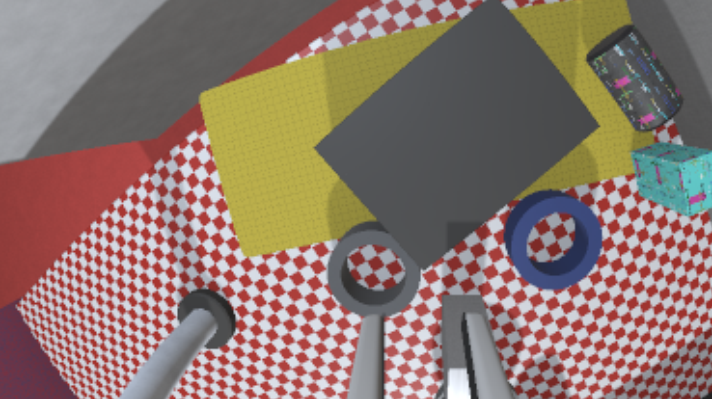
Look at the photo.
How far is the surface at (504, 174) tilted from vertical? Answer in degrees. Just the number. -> 90
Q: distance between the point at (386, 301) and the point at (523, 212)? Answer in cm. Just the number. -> 19.1
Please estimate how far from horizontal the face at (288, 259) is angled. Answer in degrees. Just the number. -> 0
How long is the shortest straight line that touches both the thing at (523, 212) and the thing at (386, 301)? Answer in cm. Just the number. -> 10.6
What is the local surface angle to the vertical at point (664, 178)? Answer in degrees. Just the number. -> 0
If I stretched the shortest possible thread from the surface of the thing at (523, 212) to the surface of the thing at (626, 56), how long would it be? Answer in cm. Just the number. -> 11.0
